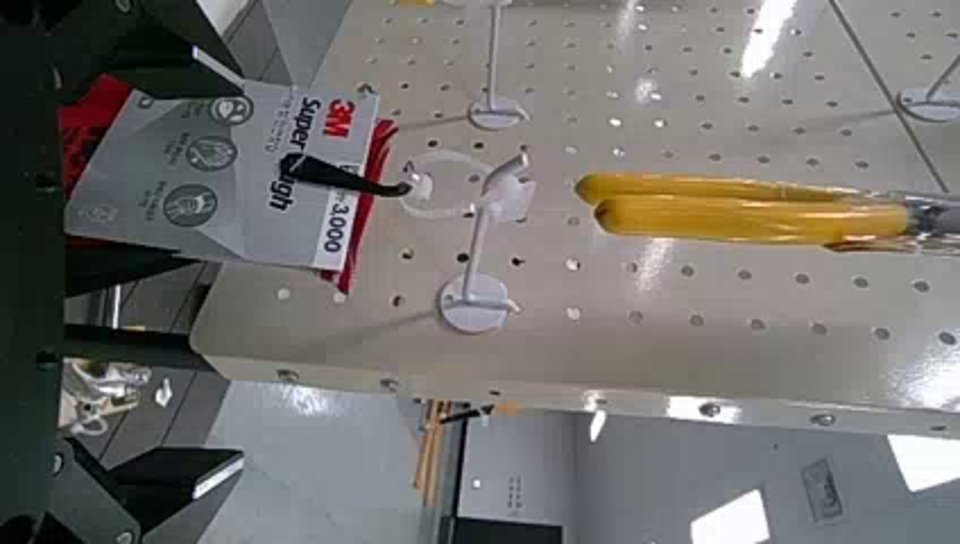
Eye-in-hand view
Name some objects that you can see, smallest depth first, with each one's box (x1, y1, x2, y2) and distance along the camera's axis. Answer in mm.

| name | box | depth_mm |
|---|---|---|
| yellow handled pliers | [575, 172, 915, 247] | 141 |
| white pegboard hook | [437, 152, 534, 333] | 236 |
| white pegboard hook | [897, 54, 960, 122] | 317 |
| white pegboard hook | [446, 0, 530, 131] | 320 |

